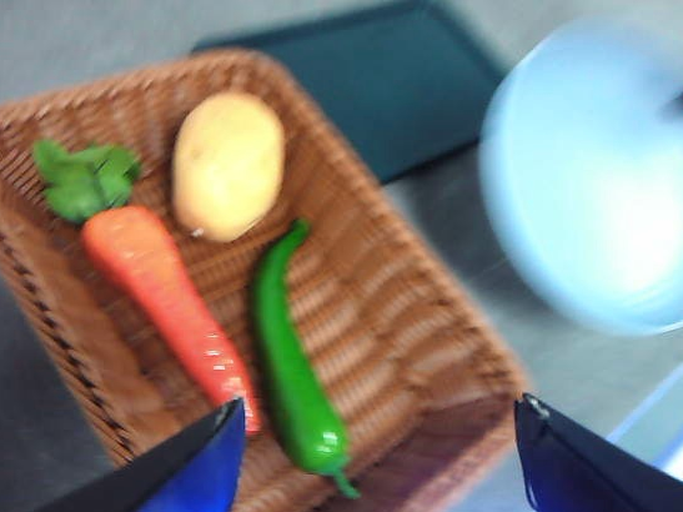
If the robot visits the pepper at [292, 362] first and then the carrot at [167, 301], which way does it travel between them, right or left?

Left

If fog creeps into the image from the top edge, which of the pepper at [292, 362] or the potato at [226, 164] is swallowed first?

The potato

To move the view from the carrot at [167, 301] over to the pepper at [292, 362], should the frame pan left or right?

Right

